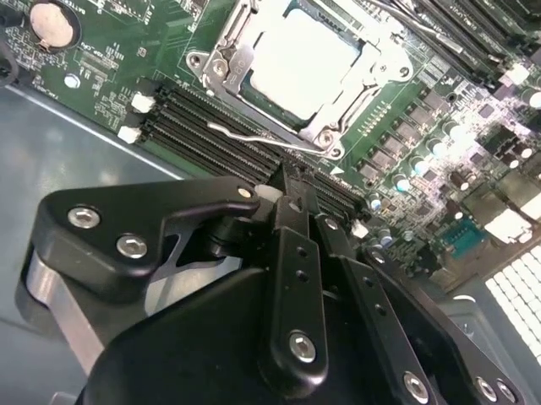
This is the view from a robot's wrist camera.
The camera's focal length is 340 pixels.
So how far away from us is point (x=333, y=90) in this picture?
Its depth is about 17.4 centimetres.
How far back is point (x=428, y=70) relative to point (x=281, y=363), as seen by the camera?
Point (x=428, y=70) is 11.5 centimetres farther back.
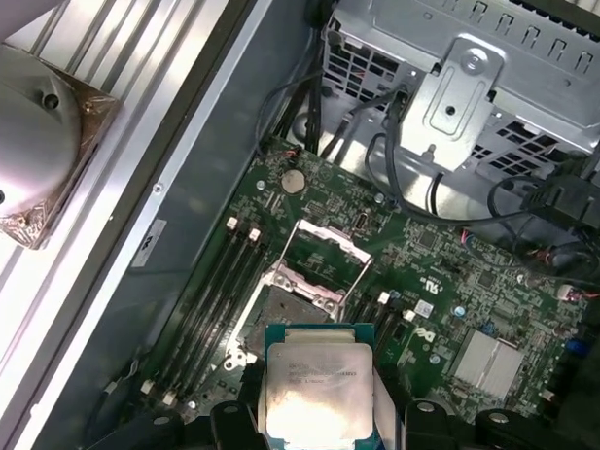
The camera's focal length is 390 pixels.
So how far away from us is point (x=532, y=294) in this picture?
Its depth is about 31.8 centimetres.
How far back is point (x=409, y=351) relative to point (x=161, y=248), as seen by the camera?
Point (x=409, y=351) is 7.8 centimetres farther back.
